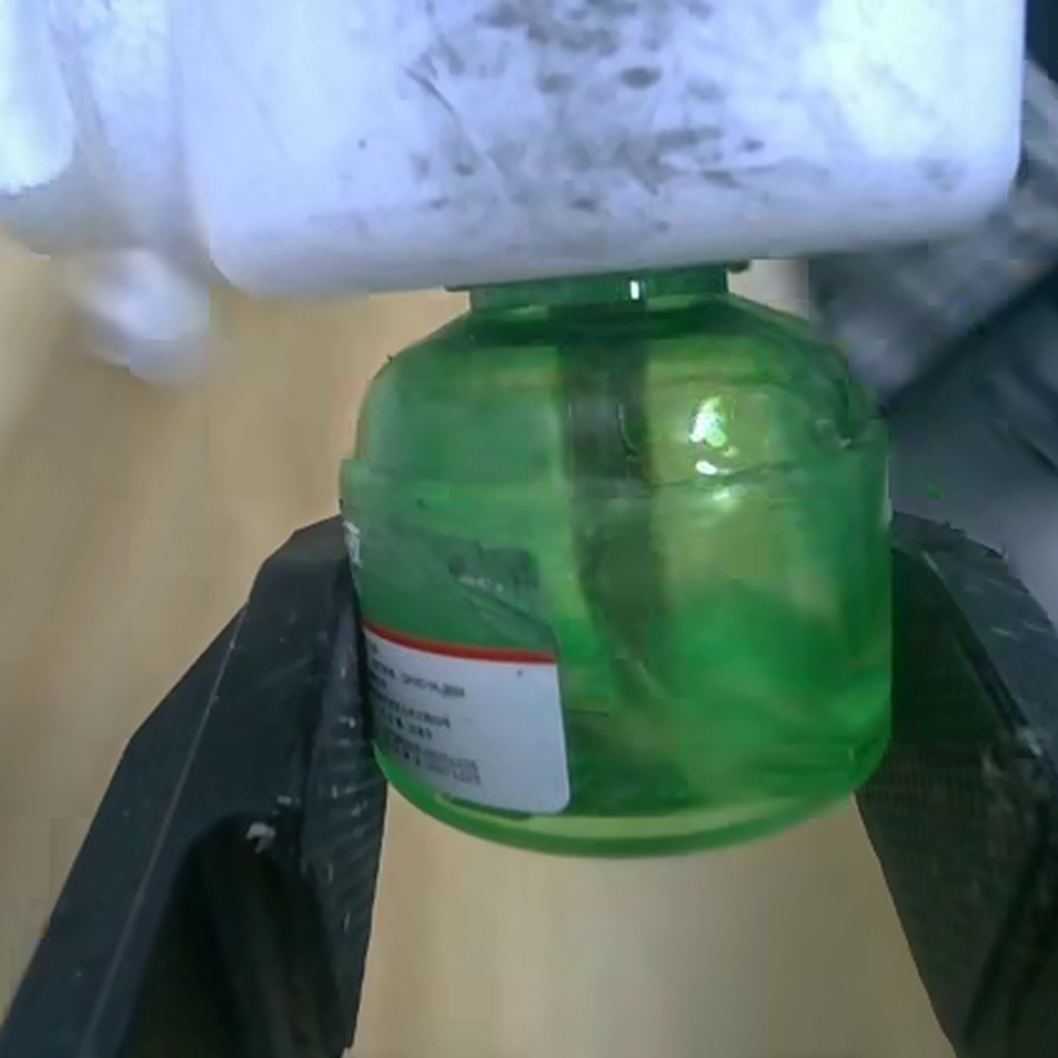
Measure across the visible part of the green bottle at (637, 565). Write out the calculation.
Physical size ≈ 3.8 cm
Endpoints: (355, 590), (890, 543)
Apparent size = sqrt((890 - 355)^2 + (590 - 543)^2) = 537 px
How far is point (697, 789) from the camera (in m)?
0.066
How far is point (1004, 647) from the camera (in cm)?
6.6
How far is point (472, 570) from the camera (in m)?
0.064
